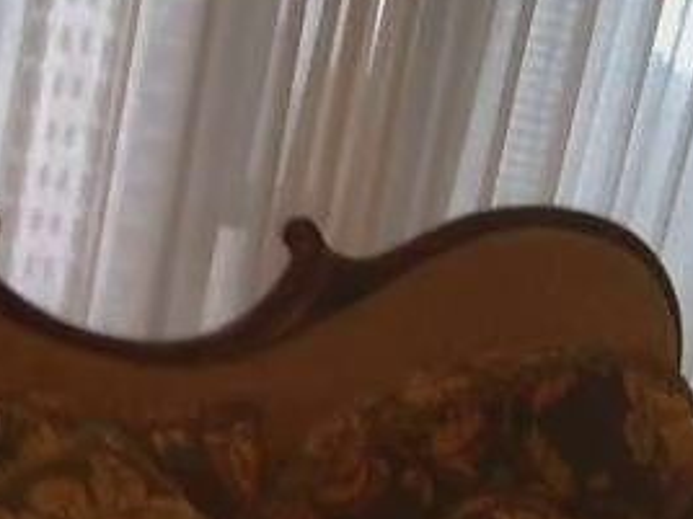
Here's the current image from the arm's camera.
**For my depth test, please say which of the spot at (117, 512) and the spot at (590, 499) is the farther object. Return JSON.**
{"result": "spot at (590, 499)"}

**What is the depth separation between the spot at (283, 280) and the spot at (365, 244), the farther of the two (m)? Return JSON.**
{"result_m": 0.67}

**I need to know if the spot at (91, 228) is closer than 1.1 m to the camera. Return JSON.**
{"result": false}

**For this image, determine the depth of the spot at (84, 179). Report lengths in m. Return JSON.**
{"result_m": 2.25}

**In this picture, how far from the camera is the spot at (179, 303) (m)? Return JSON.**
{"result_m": 2.35}

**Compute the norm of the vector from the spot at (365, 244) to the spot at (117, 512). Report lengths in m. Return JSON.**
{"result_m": 1.25}

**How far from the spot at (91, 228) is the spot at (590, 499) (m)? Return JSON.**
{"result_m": 1.22}

